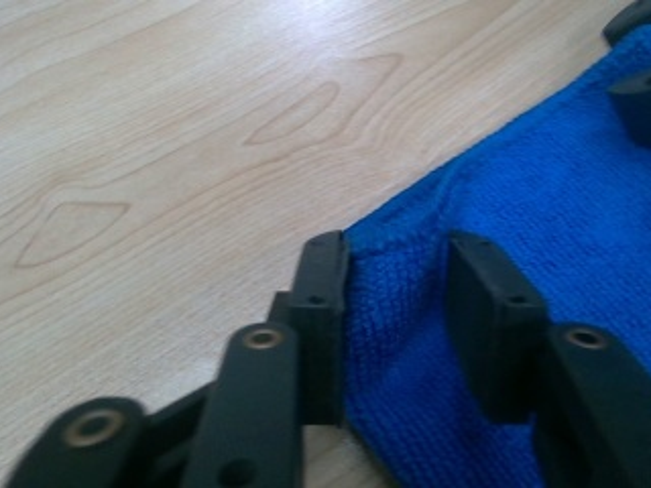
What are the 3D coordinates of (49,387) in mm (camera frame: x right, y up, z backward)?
(-64, -34, -106)

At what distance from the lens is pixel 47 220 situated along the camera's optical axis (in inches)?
4.93

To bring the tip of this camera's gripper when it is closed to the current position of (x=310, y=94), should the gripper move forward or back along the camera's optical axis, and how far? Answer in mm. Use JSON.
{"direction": "forward", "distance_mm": 30}

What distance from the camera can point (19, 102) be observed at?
144 millimetres

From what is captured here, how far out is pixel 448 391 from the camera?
8.6cm

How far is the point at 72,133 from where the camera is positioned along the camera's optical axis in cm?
13.8

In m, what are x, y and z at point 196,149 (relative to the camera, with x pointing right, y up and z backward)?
(-0.038, 0.028, -0.134)

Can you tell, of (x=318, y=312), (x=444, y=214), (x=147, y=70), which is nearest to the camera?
(x=318, y=312)

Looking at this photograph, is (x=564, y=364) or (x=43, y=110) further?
(x=43, y=110)

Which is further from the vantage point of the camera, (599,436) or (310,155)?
(310,155)

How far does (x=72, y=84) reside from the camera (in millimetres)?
146

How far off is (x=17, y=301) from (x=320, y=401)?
89mm

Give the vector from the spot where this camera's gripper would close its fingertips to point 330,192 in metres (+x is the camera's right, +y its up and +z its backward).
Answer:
(-0.015, 0.022, -0.014)

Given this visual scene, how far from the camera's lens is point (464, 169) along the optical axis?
0.368 feet

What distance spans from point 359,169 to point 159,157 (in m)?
0.059

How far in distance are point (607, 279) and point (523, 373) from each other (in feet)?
0.133

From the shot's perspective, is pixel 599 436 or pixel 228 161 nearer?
pixel 599 436

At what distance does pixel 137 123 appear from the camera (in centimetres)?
13.9

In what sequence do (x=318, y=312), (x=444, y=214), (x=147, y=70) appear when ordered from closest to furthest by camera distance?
(x=318, y=312)
(x=444, y=214)
(x=147, y=70)

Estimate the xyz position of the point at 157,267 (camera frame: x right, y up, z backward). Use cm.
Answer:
(-4.4, -0.6, -11.8)

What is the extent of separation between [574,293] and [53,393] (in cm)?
12.1

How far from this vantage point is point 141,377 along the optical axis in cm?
10.7

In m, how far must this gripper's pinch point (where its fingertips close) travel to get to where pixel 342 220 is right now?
0.021

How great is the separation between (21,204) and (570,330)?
140 millimetres

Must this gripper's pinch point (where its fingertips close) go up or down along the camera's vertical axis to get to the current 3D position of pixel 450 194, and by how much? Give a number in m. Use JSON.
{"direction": "up", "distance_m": 0.020}

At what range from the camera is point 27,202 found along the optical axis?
128mm

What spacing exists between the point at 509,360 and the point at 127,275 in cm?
9.5
